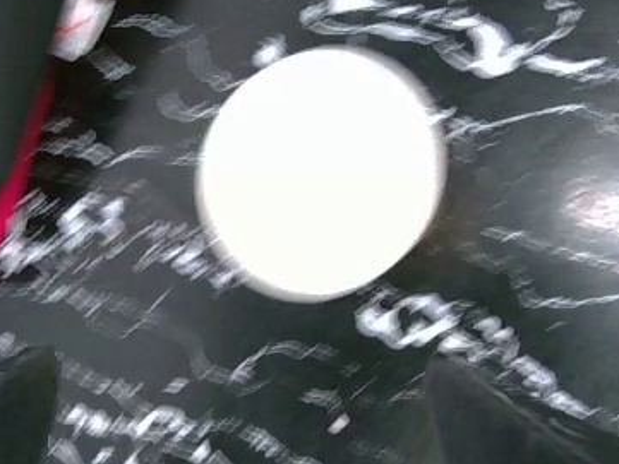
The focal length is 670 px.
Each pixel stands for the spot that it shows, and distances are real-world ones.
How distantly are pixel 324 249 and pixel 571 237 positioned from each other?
0.405 feet

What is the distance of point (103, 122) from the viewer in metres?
0.388

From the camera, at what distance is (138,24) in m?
0.382

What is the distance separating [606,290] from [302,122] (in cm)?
15.3

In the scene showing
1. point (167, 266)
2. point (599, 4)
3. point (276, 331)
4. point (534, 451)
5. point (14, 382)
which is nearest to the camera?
point (534, 451)

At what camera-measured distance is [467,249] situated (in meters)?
0.316

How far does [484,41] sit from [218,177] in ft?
0.471

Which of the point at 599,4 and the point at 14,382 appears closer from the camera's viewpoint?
the point at 14,382

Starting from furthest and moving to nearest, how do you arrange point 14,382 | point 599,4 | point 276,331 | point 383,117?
point 276,331, point 599,4, point 383,117, point 14,382

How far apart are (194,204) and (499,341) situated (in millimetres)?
172

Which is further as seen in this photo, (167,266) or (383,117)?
(167,266)

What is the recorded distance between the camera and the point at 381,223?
23.6 centimetres

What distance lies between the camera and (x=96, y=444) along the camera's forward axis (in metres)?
0.382

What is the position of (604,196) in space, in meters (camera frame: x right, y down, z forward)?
(0.125, -0.015, 0.298)

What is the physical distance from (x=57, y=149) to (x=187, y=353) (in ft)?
0.492

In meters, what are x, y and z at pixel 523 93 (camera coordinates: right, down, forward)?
(0.094, -0.061, 0.311)

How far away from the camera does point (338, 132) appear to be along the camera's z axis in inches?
9.56

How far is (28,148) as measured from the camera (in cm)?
40.5

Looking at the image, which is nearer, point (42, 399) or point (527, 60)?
point (42, 399)

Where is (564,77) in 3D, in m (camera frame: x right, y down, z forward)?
(0.110, -0.066, 0.306)

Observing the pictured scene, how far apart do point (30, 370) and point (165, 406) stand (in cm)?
25.2

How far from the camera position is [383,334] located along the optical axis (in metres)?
0.328

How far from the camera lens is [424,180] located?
23.0 centimetres
